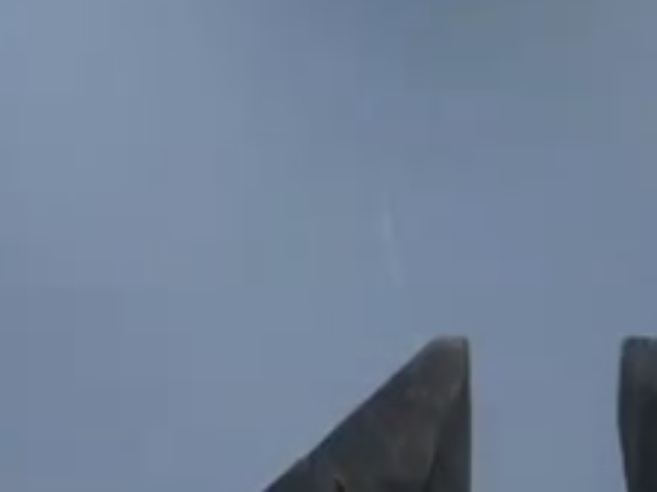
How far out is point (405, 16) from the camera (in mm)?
397

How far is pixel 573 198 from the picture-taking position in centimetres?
34.7

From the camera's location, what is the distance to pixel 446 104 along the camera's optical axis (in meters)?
0.374

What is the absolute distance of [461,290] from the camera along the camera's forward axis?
33.9cm

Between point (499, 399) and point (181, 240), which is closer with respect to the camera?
point (499, 399)

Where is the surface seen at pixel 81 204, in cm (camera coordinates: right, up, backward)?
(-9.2, 1.6, -37.9)

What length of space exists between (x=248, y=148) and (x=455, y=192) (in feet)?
0.273

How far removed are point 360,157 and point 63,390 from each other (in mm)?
135

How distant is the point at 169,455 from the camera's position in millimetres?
329

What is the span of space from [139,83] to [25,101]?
47 millimetres

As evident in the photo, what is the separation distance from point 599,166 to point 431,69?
80 millimetres

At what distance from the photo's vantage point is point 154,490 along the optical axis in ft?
1.066

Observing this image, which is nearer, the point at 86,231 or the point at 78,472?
the point at 78,472

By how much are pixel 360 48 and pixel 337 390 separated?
0.145 meters

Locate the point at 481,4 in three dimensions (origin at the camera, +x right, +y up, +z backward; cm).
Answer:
(6.5, 10.2, -39.4)

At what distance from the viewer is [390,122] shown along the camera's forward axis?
0.375 m

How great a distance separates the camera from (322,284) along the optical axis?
0.348 meters

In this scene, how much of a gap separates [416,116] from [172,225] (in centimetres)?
10.2

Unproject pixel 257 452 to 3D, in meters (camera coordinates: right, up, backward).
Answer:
(-0.022, -0.068, -0.325)

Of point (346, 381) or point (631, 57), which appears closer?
point (346, 381)

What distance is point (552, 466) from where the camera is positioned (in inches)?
12.05
